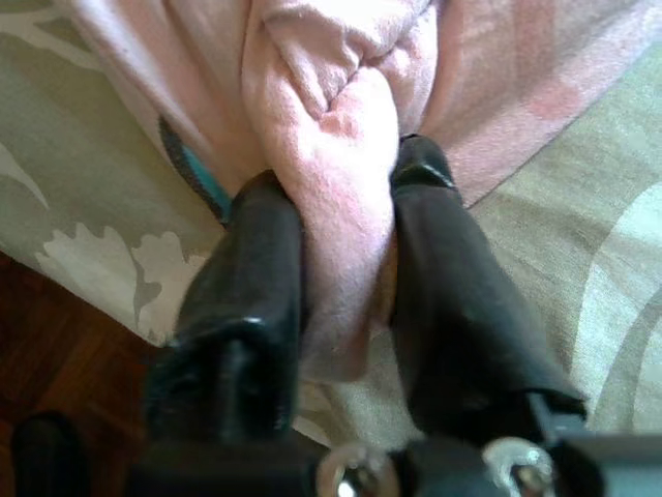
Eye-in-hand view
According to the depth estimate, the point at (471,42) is 86 mm from the camera.
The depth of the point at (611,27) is 85 mm.
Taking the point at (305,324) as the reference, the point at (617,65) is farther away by 26 mm.
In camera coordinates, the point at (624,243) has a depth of 91 mm.
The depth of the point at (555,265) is 91 mm.
